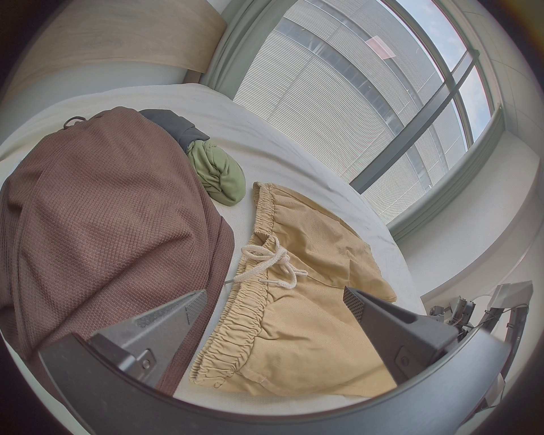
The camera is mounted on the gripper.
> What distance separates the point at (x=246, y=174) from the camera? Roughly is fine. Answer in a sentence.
The distance between the lens and the point at (x=246, y=174) is 31 centimetres.
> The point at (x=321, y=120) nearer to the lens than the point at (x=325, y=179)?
No.
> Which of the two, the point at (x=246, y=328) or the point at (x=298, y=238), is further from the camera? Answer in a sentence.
Of the point at (x=246, y=328) and the point at (x=298, y=238), the more distant from the viewpoint is the point at (x=298, y=238).
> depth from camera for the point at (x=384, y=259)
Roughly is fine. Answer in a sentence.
The camera is separated from the point at (x=384, y=259) by 53 centimetres.
